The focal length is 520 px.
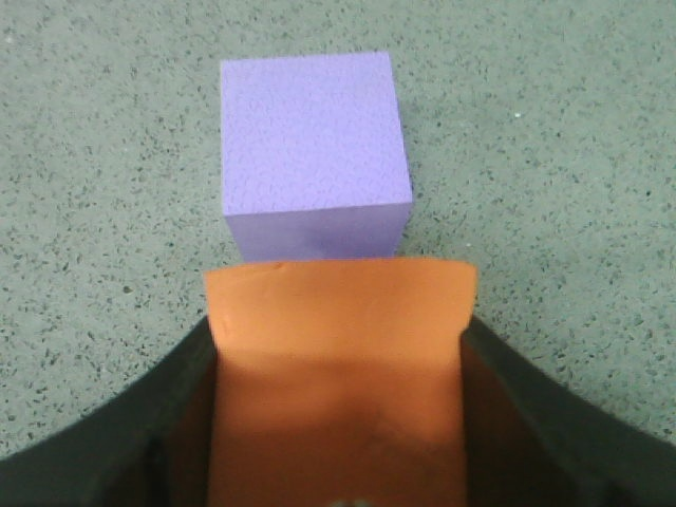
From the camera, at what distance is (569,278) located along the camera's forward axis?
21.6cm

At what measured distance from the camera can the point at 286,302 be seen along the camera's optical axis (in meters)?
0.102

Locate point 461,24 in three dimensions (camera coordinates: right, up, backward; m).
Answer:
(0.063, 0.106, -0.269)

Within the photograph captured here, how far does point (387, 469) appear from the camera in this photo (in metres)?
0.098

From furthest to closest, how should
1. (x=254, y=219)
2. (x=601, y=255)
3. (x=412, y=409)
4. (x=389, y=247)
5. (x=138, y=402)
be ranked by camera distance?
(x=601, y=255) → (x=389, y=247) → (x=254, y=219) → (x=412, y=409) → (x=138, y=402)

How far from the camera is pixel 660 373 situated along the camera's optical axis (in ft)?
0.660

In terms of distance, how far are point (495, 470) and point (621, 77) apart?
0.770 feet

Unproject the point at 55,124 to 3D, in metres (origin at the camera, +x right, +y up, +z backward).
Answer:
(-0.132, 0.049, -0.243)

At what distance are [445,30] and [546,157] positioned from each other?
0.281 feet

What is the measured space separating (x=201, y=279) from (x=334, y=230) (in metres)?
0.068

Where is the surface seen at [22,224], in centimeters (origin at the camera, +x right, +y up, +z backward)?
(-13.5, 0.2, -22.2)

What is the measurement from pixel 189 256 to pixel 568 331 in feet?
0.515

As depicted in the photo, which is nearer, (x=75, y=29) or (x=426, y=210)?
(x=426, y=210)

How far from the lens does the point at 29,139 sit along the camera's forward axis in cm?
23.9

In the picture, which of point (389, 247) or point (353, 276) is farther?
point (389, 247)

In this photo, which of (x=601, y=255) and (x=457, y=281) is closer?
(x=457, y=281)

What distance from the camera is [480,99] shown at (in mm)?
251

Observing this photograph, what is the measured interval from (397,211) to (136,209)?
121 mm

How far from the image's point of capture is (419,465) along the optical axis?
3.89 inches

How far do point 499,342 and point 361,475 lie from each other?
0.036m

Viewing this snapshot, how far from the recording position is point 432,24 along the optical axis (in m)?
0.269

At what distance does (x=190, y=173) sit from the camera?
23.3 centimetres

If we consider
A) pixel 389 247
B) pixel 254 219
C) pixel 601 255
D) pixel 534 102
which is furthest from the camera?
pixel 534 102
